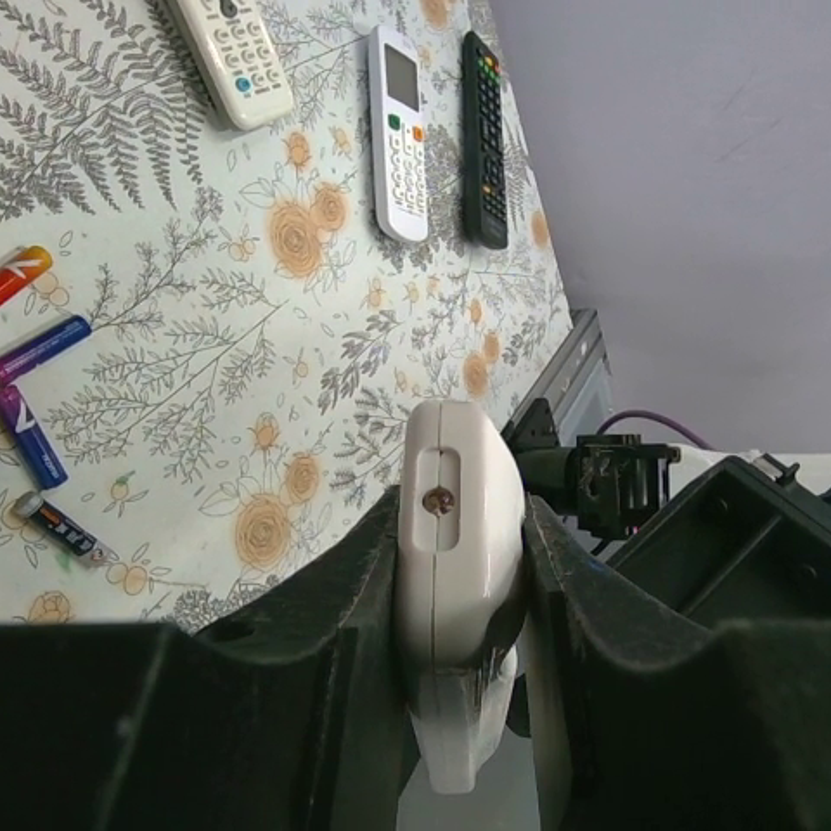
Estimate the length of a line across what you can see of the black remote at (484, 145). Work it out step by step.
Physical size: about 18.4 cm
Endpoints: (482, 40), (486, 246)
Size in pixels = sqrt((486 - 482)^2 + (246 - 40)^2) = 206 px
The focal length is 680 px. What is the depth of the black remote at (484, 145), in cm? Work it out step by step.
Distance = focal length * physical size / size in pixels = 680 * 18.4 / 206 = 60.7 cm
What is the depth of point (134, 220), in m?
0.313
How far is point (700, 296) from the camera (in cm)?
76.0
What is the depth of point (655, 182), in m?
0.709
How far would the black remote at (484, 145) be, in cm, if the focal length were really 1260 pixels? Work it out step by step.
Distance = focal length * physical size / size in pixels = 1260 * 18.4 / 206 = 112.5 cm
